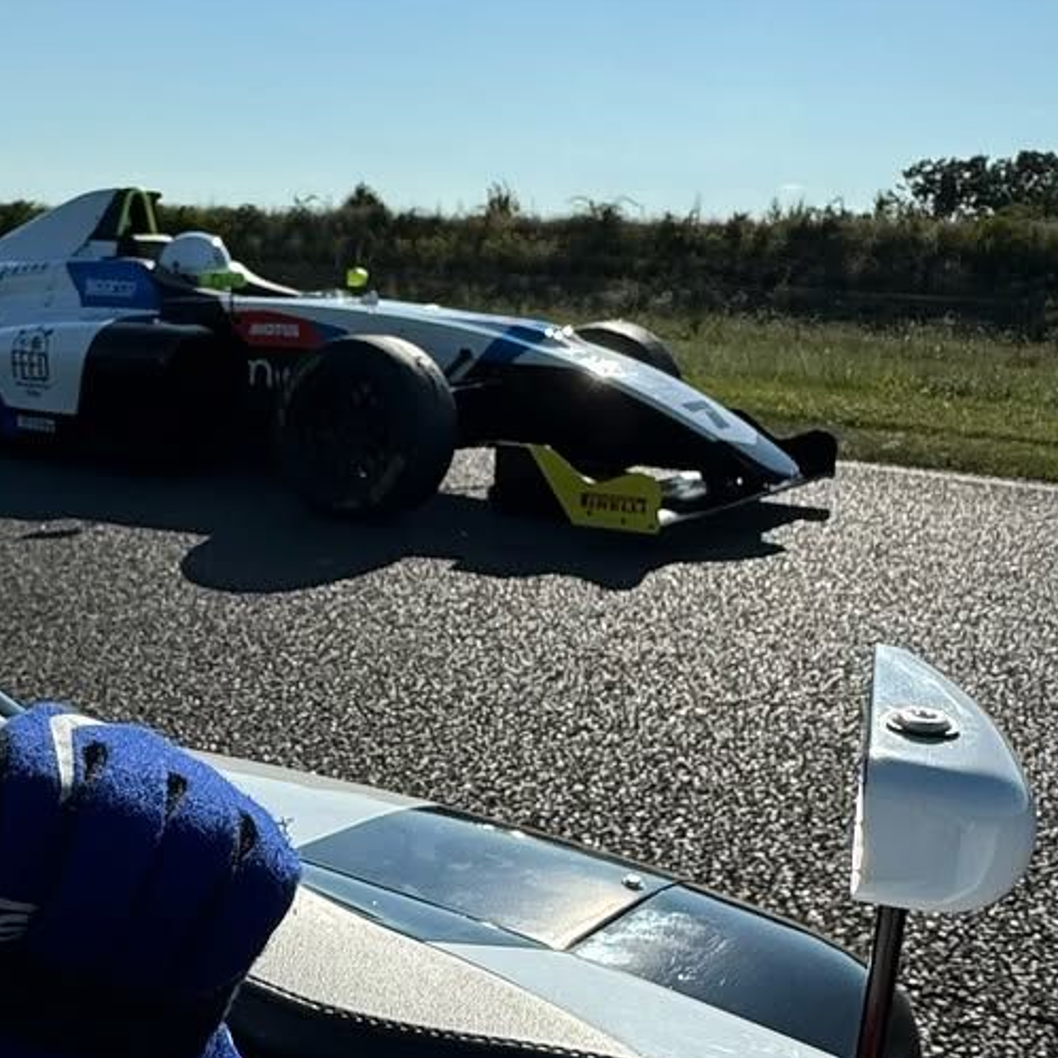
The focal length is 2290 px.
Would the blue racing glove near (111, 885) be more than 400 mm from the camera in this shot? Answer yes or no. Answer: yes
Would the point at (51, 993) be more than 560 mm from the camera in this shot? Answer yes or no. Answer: yes
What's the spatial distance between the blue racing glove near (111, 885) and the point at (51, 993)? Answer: about 4 cm
